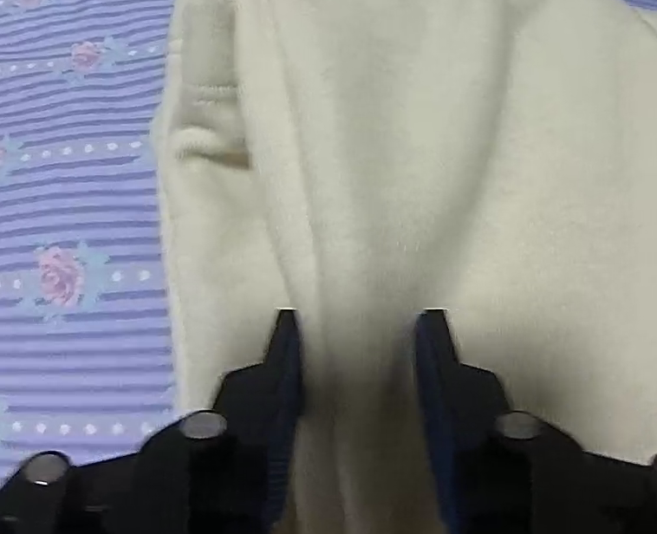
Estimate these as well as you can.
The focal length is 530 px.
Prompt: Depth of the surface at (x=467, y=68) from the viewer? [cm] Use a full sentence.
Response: From where the picture was taken, the surface at (x=467, y=68) is about 13.5 cm away.

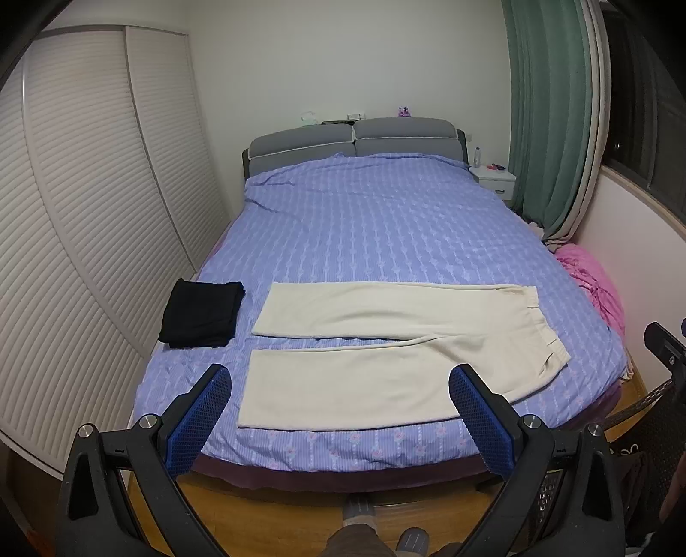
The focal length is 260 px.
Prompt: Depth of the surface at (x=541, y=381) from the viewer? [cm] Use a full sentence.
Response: From where the picture was taken, the surface at (x=541, y=381) is about 49.0 cm away.

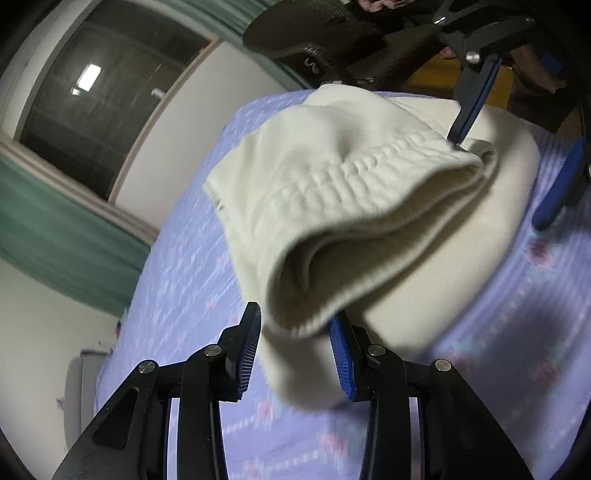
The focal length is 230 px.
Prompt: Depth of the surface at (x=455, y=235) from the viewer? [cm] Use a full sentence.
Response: From where the picture was taken, the surface at (x=455, y=235) is about 9.6 cm away.

